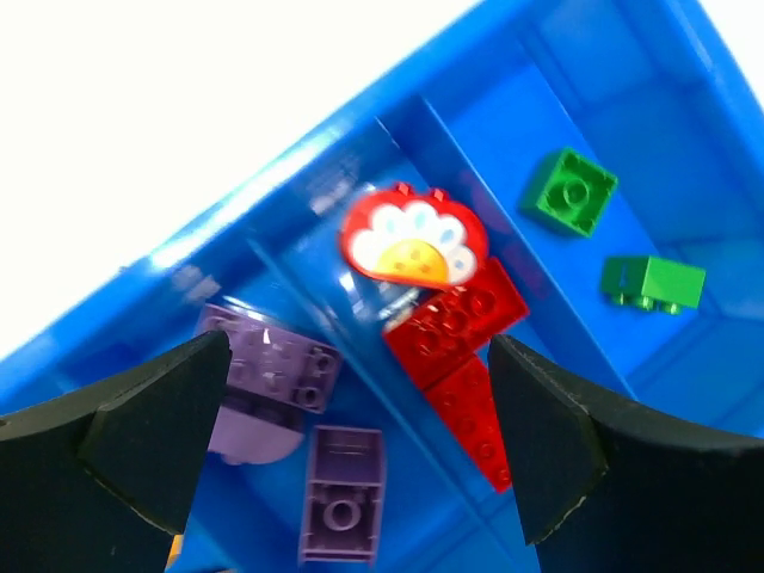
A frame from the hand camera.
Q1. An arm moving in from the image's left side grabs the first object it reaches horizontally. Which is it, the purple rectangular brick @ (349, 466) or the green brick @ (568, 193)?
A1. The purple rectangular brick

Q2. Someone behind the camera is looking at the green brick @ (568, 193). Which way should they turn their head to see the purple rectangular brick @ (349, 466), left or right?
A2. Left

